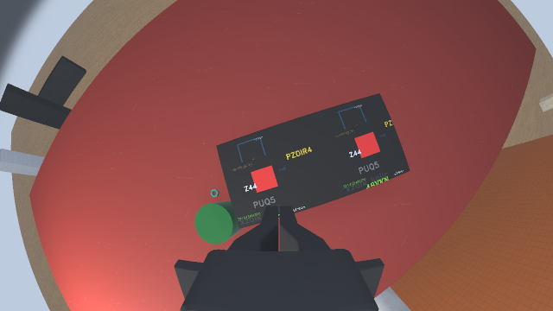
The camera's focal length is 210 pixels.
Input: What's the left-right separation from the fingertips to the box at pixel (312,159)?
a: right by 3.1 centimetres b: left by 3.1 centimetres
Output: a
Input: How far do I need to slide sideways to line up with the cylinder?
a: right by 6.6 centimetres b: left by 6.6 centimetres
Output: b
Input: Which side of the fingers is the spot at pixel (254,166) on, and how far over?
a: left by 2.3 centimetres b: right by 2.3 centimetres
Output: a
